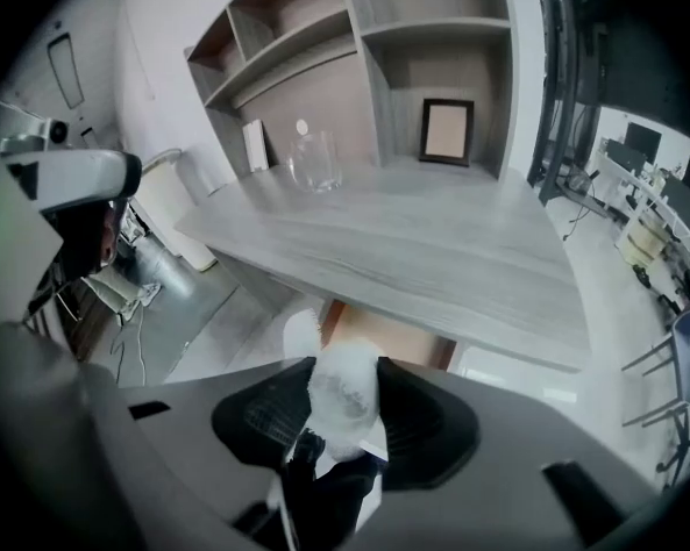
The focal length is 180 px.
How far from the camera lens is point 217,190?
1.057 metres

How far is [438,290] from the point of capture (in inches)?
5.41

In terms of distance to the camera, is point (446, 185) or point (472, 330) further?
point (446, 185)

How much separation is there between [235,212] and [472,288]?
466 millimetres

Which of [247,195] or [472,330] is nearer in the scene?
[472,330]

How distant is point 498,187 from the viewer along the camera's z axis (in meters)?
0.225

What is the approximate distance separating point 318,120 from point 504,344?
0.663 meters

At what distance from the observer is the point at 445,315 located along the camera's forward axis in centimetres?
12.3

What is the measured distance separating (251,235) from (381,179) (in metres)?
0.251

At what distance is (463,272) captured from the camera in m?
0.141

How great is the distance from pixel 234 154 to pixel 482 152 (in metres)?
0.865

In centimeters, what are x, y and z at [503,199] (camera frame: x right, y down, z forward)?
(24.4, -11.8, 20.1)

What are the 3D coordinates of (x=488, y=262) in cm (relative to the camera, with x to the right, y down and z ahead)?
(13.9, -1.3, 14.2)

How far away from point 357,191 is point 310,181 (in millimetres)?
95

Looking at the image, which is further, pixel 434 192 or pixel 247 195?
pixel 247 195

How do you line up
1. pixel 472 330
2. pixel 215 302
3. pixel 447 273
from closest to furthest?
1. pixel 472 330
2. pixel 447 273
3. pixel 215 302

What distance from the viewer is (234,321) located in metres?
0.838

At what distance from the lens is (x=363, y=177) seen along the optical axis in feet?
1.070

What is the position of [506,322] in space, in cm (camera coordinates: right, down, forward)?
(12.6, 3.7, 10.5)

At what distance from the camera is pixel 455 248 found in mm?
161

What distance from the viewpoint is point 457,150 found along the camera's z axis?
28.9 cm

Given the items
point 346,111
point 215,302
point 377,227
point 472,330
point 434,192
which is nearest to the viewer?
point 472,330

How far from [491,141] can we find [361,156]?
1.129 ft
